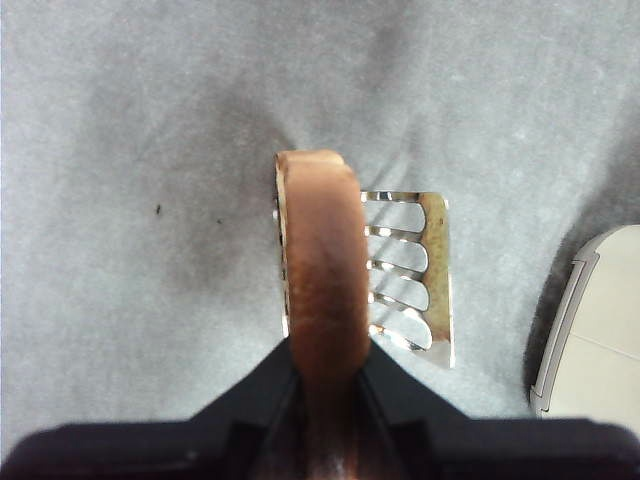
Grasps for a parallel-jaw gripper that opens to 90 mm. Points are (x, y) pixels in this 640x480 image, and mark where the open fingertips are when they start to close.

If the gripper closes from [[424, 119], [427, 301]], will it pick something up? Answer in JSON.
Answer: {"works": false, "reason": "finger_hits_object"}

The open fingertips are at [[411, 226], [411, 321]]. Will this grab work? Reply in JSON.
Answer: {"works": false, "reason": "too_narrow"}

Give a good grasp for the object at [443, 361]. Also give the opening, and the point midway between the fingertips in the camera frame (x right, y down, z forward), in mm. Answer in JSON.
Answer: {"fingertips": [[412, 361], [414, 182]], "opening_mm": 90, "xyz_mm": [43, 17, 225]}

